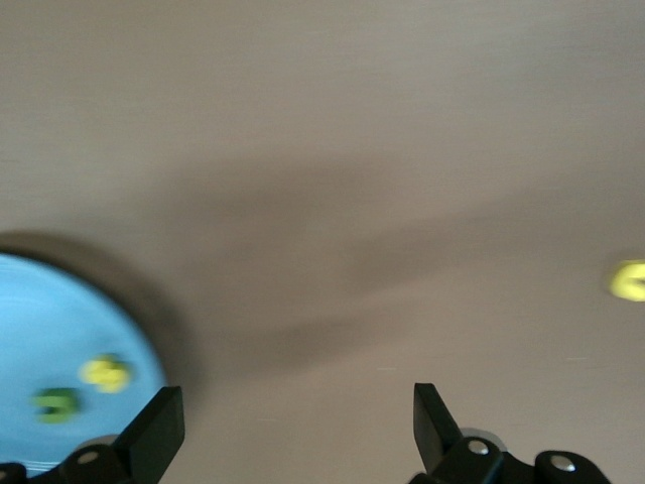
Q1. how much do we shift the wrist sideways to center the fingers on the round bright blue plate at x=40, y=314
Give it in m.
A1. Left: 0.171 m.

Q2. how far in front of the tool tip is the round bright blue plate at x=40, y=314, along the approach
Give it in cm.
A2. 8.3 cm.

